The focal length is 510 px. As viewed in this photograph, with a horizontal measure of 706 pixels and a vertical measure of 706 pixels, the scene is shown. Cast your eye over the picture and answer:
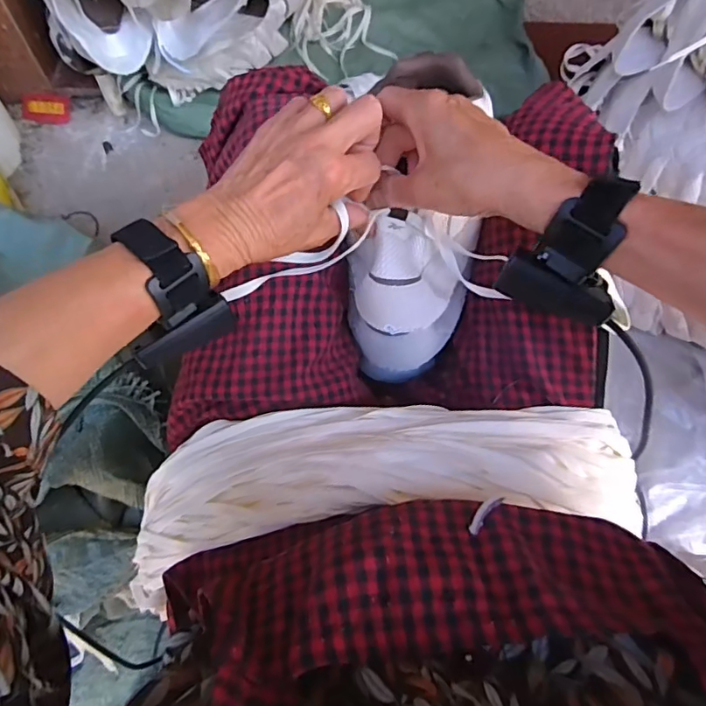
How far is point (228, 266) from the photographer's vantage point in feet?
1.047

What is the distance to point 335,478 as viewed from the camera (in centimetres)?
33.4

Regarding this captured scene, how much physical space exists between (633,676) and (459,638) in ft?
0.226

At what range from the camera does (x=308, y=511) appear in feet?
1.087

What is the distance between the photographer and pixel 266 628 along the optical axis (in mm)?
232

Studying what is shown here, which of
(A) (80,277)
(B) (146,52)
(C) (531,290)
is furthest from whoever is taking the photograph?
(B) (146,52)

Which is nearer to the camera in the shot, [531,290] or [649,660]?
[649,660]

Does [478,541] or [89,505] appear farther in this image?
[89,505]

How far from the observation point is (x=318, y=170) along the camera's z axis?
0.307 meters

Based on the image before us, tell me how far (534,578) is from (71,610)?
1.648ft

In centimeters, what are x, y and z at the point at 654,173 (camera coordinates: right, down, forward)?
(39.5, -23.5, 68.9)

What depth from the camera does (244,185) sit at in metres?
0.321

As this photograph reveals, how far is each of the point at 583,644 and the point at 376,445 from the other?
15.8 centimetres

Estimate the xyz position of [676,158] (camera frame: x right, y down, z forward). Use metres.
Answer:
(0.411, -0.247, 0.670)

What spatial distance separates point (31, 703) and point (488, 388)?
0.330m

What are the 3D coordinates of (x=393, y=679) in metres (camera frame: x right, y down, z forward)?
(0.016, 0.136, 0.216)

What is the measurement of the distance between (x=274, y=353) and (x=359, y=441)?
0.100 m

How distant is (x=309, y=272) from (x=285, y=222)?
0.080m

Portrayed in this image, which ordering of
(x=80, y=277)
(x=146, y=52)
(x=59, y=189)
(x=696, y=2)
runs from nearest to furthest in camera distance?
(x=80, y=277)
(x=696, y=2)
(x=146, y=52)
(x=59, y=189)

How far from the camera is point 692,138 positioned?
66.4 cm

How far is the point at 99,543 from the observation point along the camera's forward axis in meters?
0.503

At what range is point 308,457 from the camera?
1.145 feet

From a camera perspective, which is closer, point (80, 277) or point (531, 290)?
point (80, 277)
